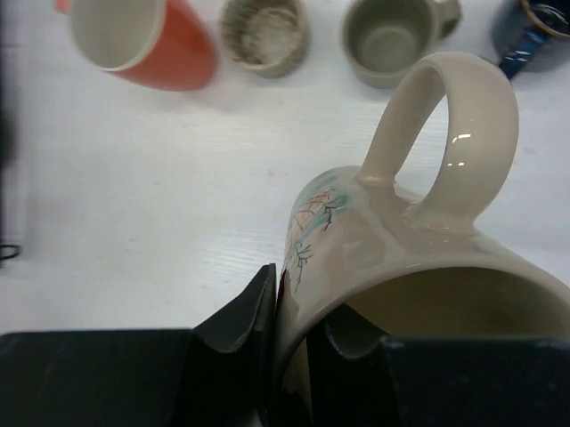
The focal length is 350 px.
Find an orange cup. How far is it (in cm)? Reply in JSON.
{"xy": [153, 44], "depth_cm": 23.5}
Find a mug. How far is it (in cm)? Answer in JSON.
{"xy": [386, 33], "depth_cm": 28.1}
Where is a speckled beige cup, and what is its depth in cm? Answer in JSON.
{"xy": [265, 37], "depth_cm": 31.0}
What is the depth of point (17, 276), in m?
0.43
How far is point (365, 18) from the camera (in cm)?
25.9
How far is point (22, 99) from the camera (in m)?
0.40
